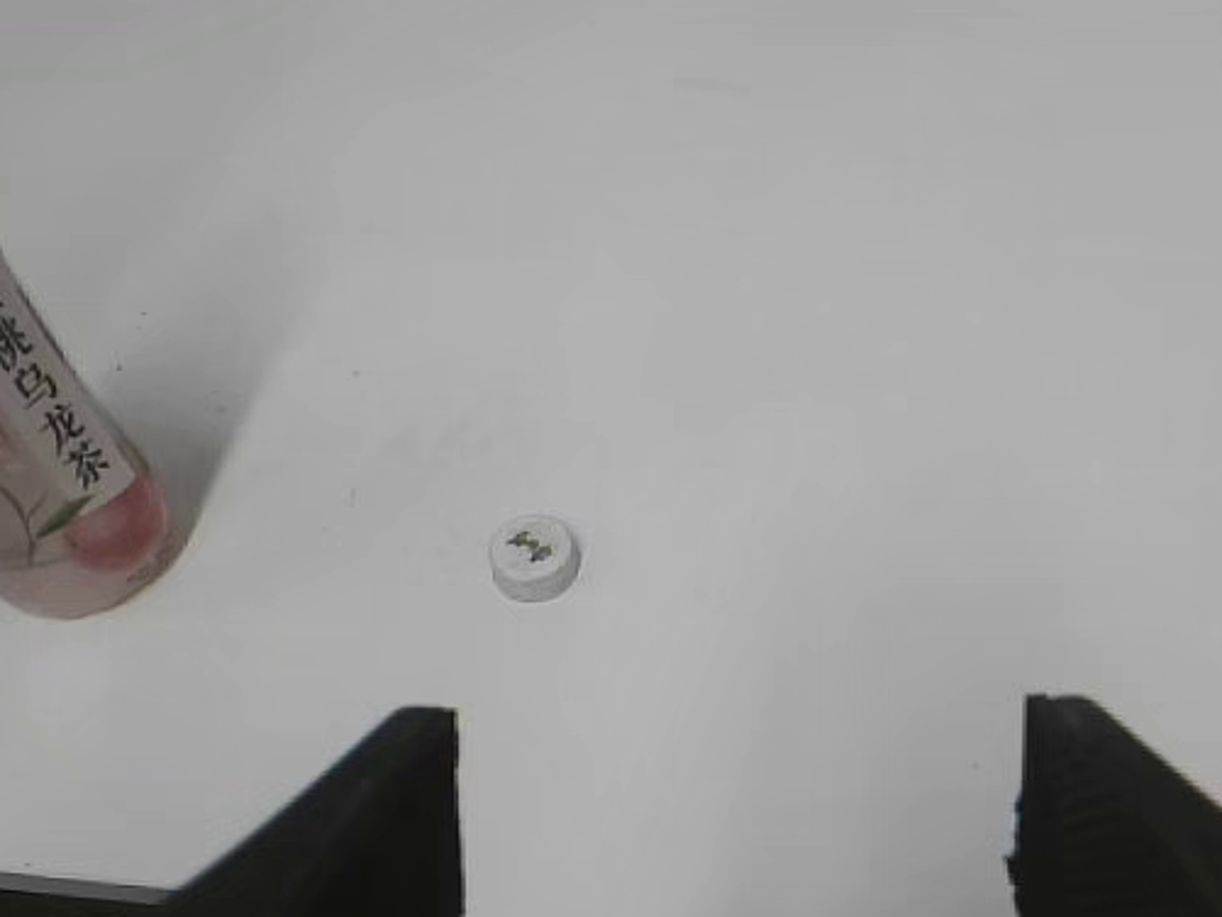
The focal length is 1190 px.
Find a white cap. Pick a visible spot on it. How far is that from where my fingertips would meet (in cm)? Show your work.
Where the fingertips would meet: pixel (745, 791), depth ≈ 12.1 cm
White cap: pixel (532, 547), depth ≈ 41.5 cm
Forward = object depth - fingertip depth = 41.5 - 12.1 = 29.4 cm
Right of the fingertips ≈ -7.7 cm
Down from the fingertips ≈ -2.3 cm
Straight-line distance = sqrt(forward^2 + right^2 + down^2) = sqrt(29.4^2 + (-7.7)^2 + (-2.3)^2) = 30.5 cm
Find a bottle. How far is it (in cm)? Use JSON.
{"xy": [71, 525], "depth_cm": 37.6}
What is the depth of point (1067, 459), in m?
0.462
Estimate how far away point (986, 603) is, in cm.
42.1
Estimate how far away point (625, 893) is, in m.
0.356
